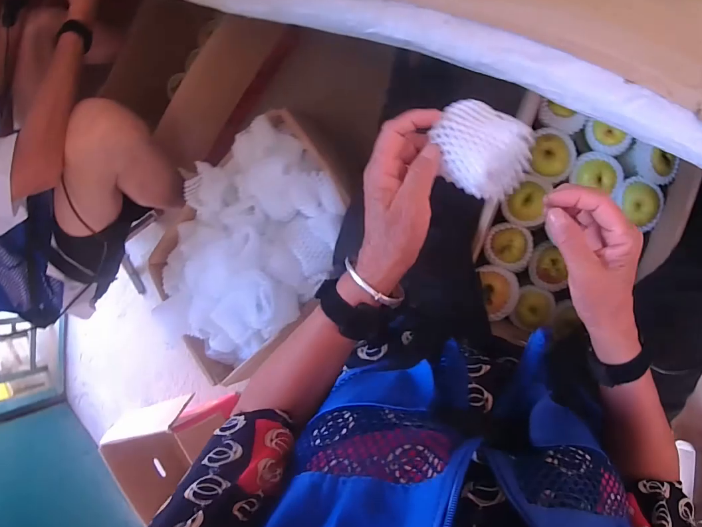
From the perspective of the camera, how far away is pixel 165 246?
712 millimetres

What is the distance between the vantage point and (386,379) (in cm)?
33.9

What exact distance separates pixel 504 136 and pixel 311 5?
0.279m

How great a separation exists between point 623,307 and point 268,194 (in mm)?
475

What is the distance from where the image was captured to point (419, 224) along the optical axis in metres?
0.300

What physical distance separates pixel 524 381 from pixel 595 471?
0.118 m

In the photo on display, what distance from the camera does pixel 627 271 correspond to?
0.245 meters

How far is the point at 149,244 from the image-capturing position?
1.075 metres

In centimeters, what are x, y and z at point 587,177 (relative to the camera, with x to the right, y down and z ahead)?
(35.8, -12.8, 53.8)

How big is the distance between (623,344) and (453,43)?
0.318 meters

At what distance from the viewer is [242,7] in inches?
16.91

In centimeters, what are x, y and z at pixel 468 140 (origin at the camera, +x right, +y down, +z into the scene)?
(8.8, -9.4, 29.2)

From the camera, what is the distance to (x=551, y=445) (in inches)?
9.93

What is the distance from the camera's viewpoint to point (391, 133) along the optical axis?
29.7cm

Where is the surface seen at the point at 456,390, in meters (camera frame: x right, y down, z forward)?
(0.089, 0.114, 0.340)

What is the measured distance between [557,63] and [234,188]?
0.493 meters

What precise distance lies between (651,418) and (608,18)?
380 millimetres

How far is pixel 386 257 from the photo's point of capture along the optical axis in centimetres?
30.9
